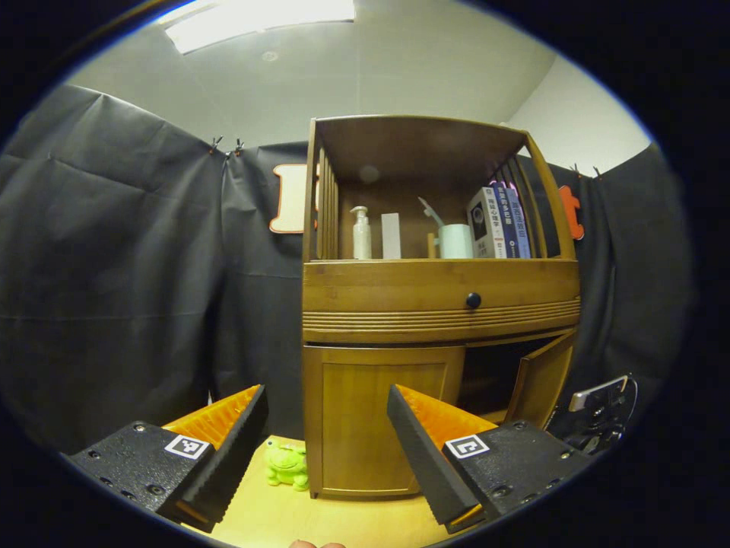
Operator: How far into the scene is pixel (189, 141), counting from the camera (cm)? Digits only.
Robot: 51.1
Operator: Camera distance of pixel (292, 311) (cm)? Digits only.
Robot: 73.2
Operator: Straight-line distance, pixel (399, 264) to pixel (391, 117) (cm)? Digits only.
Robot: 38.1
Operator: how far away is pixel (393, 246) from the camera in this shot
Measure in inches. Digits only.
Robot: 24.2
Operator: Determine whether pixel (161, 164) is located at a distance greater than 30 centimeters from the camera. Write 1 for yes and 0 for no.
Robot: 1
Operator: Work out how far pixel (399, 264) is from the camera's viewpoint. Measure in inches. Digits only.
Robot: 14.1
